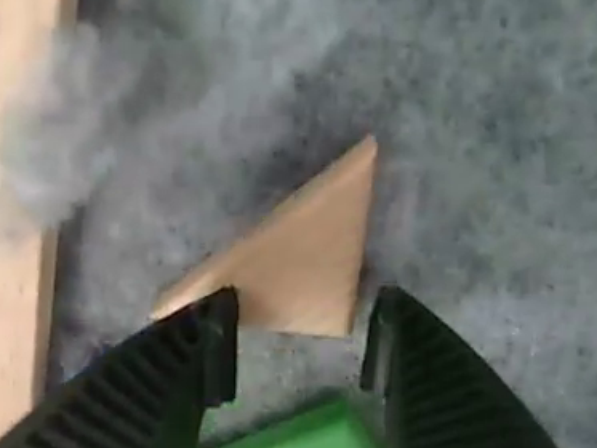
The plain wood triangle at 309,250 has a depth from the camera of 4.4 in.
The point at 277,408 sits 5.5 in from the camera.
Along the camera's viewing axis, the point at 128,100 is 4.3 in out.
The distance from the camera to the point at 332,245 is 4.4 in.
